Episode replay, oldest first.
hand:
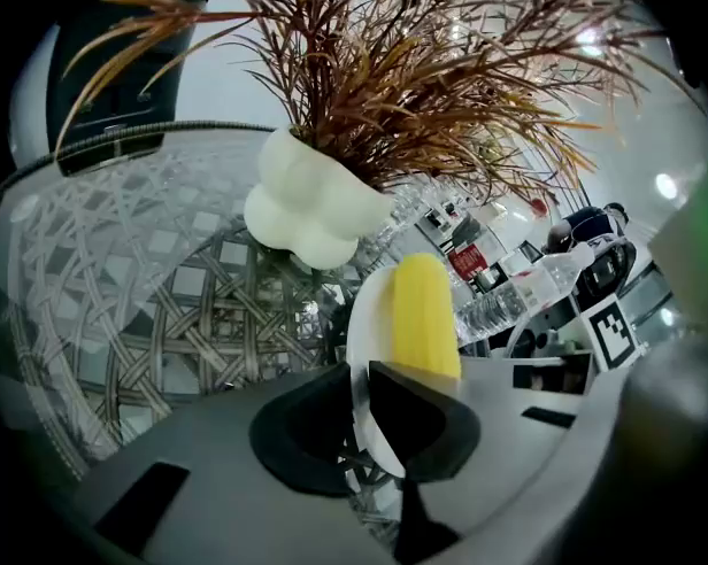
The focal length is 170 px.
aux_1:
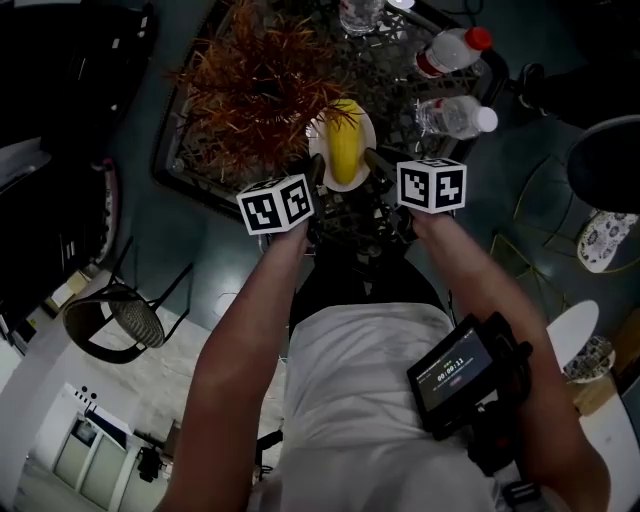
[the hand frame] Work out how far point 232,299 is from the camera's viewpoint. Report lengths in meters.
0.101 m

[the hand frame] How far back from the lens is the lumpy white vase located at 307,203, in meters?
0.088 m

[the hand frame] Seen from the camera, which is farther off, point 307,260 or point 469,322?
point 469,322

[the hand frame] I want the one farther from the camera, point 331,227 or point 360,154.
point 331,227

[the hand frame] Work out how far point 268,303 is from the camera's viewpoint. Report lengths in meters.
0.115 m

